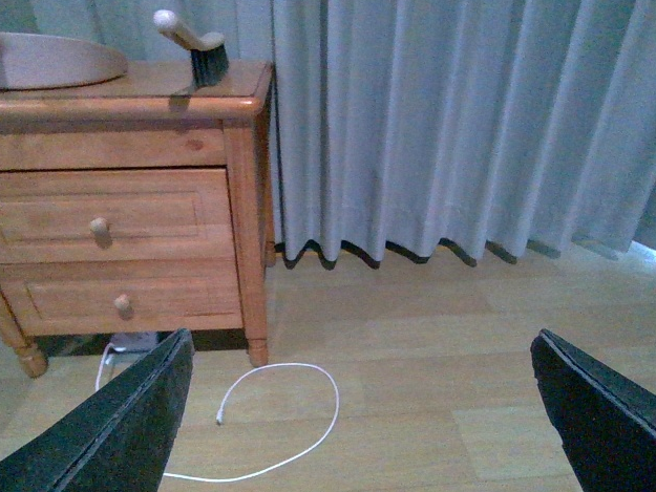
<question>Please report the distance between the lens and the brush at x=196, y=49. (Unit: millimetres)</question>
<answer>593 mm.</answer>
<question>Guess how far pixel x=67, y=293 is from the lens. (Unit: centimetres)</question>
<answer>66.3 cm.</answer>
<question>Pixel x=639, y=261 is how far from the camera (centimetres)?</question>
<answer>113.9 cm.</answer>
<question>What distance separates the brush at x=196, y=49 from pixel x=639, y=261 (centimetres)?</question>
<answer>121.9 cm.</answer>
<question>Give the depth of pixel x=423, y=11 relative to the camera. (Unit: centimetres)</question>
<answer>78.5 cm.</answer>
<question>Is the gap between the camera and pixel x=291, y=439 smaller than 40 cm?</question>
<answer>No.</answer>
